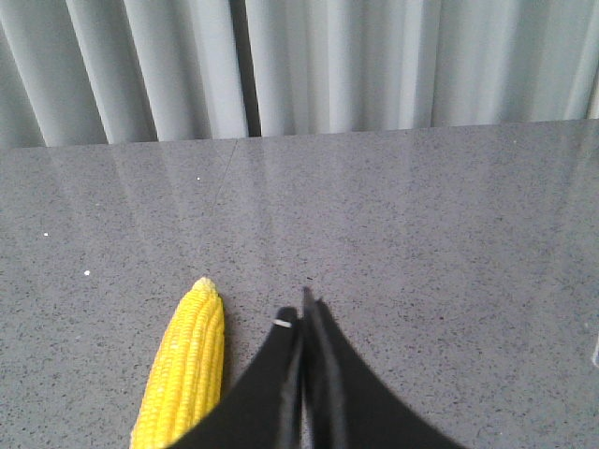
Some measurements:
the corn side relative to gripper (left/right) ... Left
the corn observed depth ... 30.7 cm
